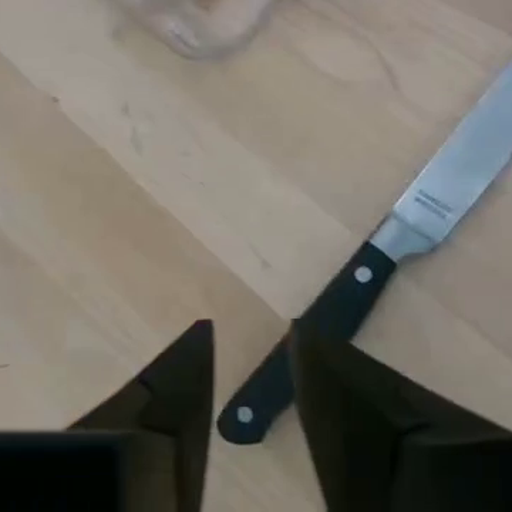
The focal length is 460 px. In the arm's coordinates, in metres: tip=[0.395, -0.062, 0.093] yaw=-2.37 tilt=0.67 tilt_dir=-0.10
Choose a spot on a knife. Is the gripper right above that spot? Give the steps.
Knife: at (474, 157)
Going straight down, the gripper lands at: (331, 330)
Error right in the image ≈ 0.057 m
Error up in the image ≈ 0.064 m
Image right, in the arm's axes = (cos(yaw), sin(yaw)) = (cos(-2.37), sin(-2.37)) = (-0.717, -0.697)
Image up, in the arm's axes = (-sin(yaw), cos(yaw)) = (0.697, -0.717)
Move = error right × image right + error up × image up = 0.057 × (-0.717, -0.697) + 0.064 × (0.697, -0.717) = (0.004, -0.086) m
New position = tip + move = (0.395, -0.062) + (0.004, -0.086) = (0.399, -0.148) m
Distance to move = √(0.004² + (-0.086)²) = 0.086 m
Lined up (within 0.02 m)? 0.086 ≥ 0.02, so no
